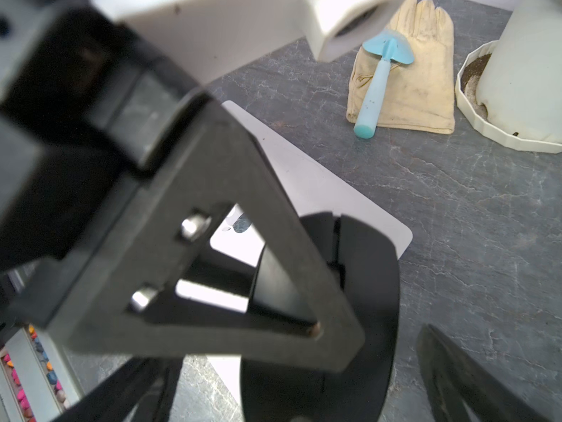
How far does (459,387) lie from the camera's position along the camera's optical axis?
0.243ft

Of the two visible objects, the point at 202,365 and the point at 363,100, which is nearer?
the point at 202,365

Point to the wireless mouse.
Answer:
(369,285)

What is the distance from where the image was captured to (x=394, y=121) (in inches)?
11.56

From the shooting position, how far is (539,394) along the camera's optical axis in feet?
0.582

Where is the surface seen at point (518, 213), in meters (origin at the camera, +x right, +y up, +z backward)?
(0.242, -0.003, -0.227)

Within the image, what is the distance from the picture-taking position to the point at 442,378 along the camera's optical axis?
3.28 inches

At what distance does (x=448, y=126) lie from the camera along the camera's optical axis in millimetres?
272

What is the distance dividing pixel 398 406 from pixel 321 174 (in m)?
0.211

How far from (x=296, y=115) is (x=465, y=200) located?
0.744 feet

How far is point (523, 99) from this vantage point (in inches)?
8.58

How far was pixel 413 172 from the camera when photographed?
0.267 meters

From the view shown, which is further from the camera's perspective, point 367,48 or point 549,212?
point 367,48

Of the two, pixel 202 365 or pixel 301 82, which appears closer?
pixel 202 365

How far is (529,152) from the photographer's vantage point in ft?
0.810

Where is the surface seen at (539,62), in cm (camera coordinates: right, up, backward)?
(23.0, 12.3, -19.3)

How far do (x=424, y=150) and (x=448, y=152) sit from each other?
0.086ft

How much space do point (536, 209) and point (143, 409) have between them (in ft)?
1.119
